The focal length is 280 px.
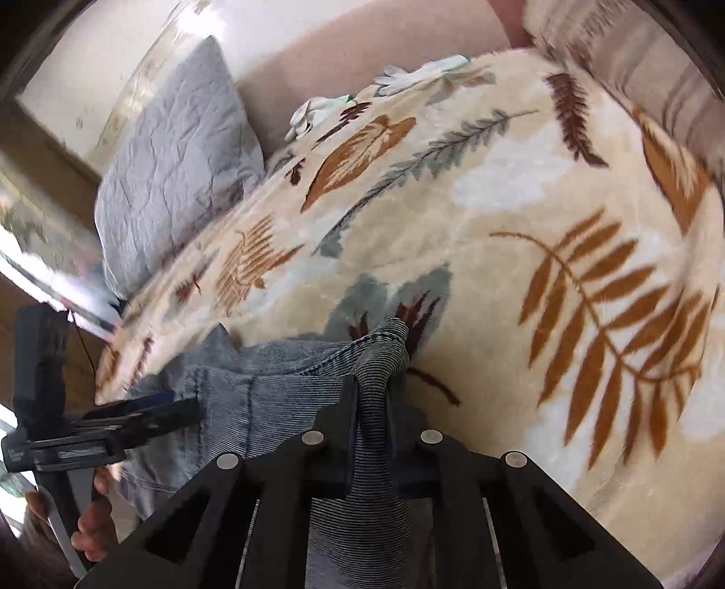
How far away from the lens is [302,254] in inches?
10.11

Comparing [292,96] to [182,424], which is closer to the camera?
[182,424]

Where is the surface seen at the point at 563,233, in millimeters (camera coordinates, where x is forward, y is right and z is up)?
(141, 125, 49)

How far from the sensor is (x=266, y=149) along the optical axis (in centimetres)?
52.1

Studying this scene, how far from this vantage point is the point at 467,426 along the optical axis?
0.13 metres

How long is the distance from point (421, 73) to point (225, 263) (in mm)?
466

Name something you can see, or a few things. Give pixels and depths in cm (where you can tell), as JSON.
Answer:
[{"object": "pink wall", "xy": [362, 41]}, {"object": "blanket", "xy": [520, 204], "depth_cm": 16.7}, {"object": "grey quilted pillow", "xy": [172, 158], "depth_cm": 37.6}, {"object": "jeans", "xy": [380, 357], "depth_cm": 12.7}]

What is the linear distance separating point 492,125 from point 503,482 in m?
0.30

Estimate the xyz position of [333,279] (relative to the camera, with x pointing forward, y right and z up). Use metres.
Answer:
(0.217, -0.026, 0.024)

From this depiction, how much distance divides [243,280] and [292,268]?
87 millimetres

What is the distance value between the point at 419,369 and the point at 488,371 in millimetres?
39

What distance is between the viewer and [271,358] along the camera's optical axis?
178mm

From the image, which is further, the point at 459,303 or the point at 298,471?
the point at 459,303

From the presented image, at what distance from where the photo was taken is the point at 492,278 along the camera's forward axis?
0.16 metres

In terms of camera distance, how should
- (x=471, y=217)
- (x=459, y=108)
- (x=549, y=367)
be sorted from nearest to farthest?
1. (x=549, y=367)
2. (x=471, y=217)
3. (x=459, y=108)

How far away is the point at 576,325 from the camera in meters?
0.12

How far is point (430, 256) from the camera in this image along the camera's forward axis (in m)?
0.19

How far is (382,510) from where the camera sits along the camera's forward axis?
3.56 inches
